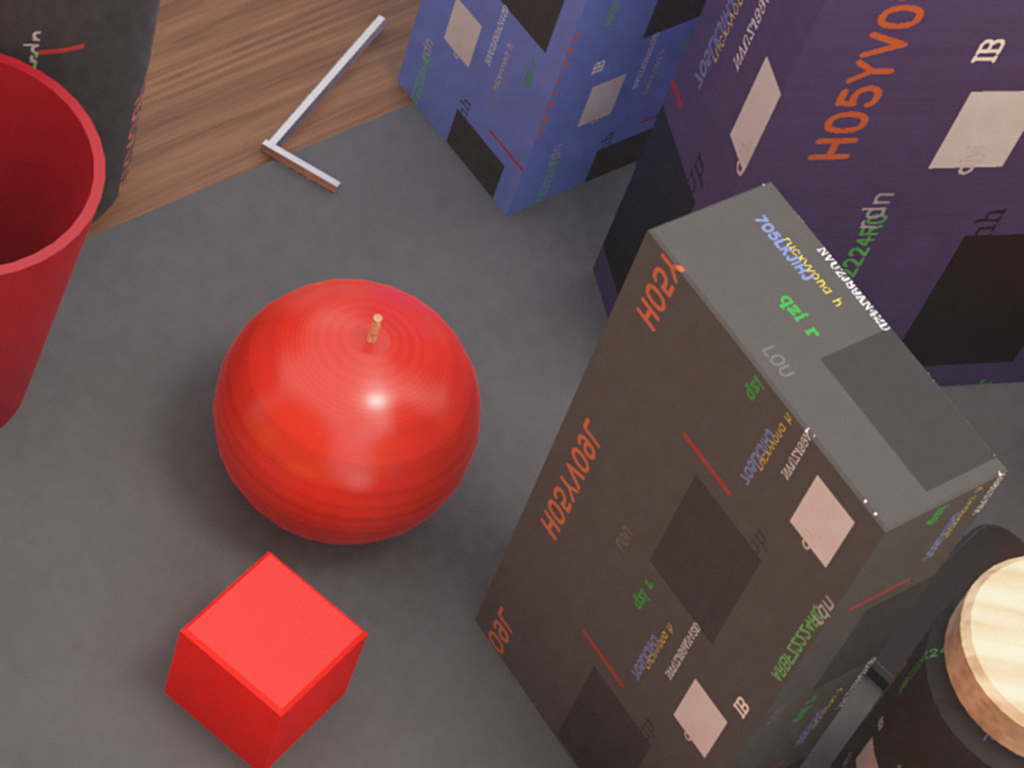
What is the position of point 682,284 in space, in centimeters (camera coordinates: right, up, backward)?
(4.1, 2.4, -60.9)

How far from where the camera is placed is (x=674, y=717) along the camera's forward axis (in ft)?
2.24

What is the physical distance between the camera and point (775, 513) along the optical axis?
2.003ft

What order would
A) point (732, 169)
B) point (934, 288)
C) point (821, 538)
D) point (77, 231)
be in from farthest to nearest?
point (934, 288) > point (732, 169) > point (77, 231) > point (821, 538)

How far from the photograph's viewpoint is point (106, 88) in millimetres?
750

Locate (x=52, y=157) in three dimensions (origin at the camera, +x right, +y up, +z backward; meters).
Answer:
(-0.130, 0.064, -0.724)

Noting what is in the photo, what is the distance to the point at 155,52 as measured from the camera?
862mm

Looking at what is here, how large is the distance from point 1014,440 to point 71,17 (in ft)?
1.13

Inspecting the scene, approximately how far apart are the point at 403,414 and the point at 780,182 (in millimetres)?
129

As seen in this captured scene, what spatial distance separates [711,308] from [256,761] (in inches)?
7.88

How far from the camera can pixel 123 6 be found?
725mm

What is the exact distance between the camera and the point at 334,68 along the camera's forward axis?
2.856 feet

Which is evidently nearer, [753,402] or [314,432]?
[753,402]

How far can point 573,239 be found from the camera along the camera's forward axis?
0.86 metres

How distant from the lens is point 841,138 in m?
0.73

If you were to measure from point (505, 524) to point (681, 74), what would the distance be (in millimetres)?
147

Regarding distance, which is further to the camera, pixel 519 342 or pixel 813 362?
pixel 519 342
